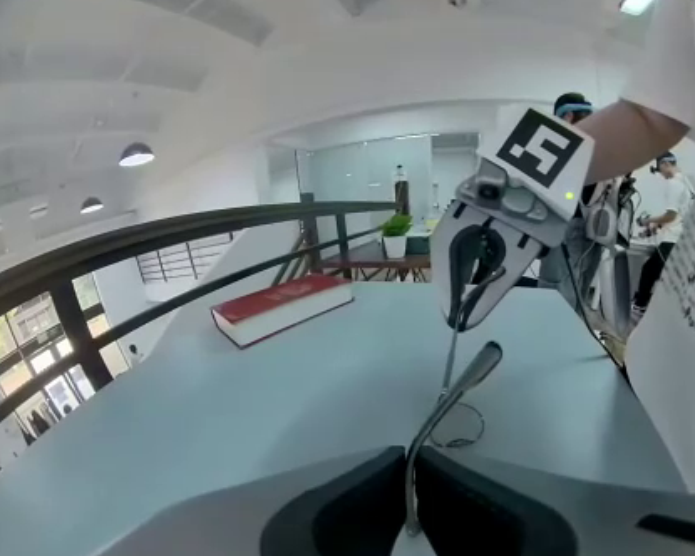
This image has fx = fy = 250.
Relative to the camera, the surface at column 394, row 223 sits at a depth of 1136 millimeters.
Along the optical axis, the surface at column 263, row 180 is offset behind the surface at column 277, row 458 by 4130 millimeters.
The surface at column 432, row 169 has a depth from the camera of 4198 millimeters.
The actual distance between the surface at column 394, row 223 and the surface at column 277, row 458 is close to 1059 millimeters.
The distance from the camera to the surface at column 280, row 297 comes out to 541 millimeters.
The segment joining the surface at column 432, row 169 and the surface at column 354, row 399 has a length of 4665 millimeters.
